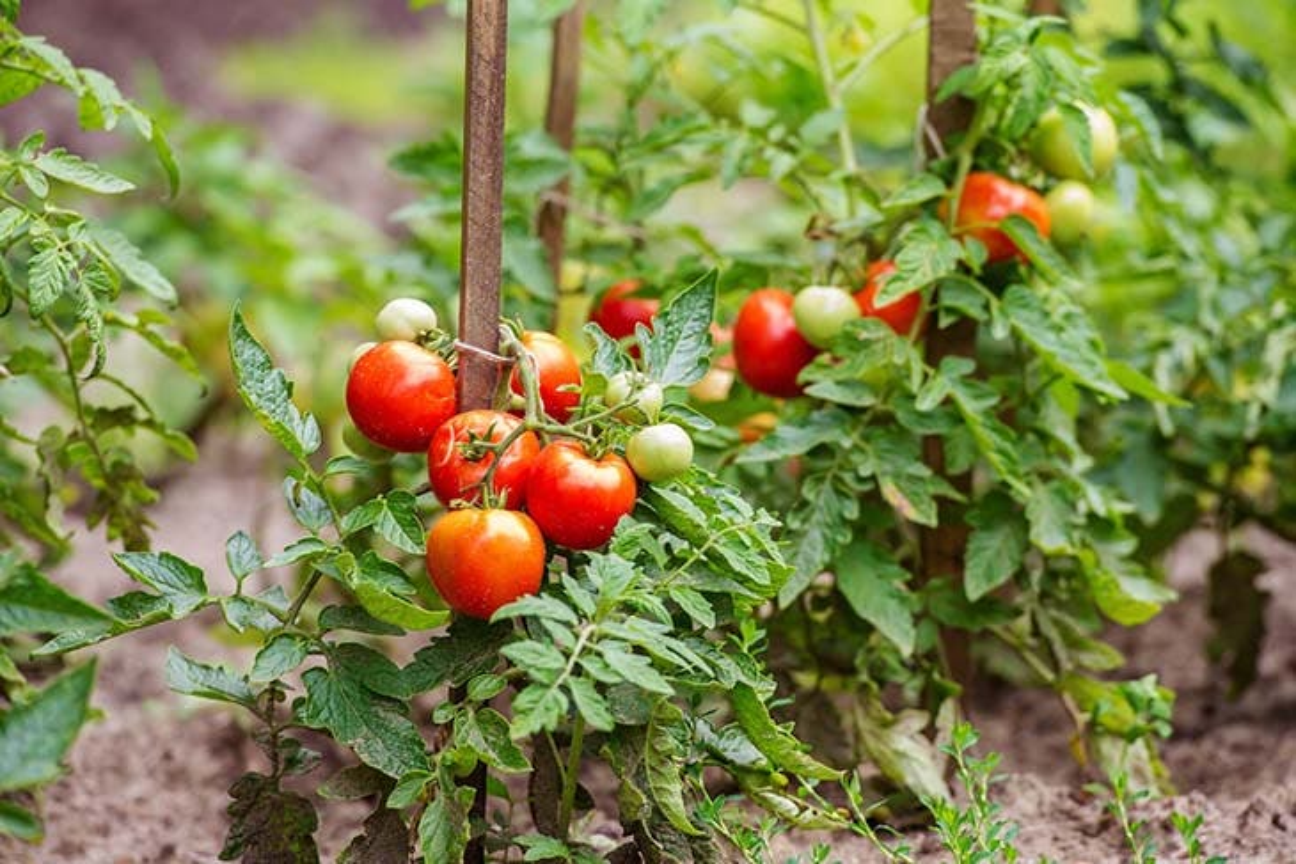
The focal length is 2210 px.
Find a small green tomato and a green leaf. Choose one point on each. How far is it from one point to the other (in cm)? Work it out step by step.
Small green tomato: at (1067, 148), depth ≈ 148.8 cm
Green leaf: at (268, 392), depth ≈ 123.5 cm
Offset in the image plane ≈ 52.3 cm
Depth offset = 148.8 - 123.5 = 25.3 cm
Distance = sqrt(offset in the image plane^2 + depth offset^2) = sqrt(52.3^2 + 25.3^2) = 58.1 cm
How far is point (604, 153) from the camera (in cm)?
169.2
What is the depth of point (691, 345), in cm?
127.6
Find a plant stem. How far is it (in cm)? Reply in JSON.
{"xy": [572, 774], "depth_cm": 125.4}
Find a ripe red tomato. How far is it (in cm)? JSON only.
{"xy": [485, 559], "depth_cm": 119.6}
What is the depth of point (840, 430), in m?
1.428
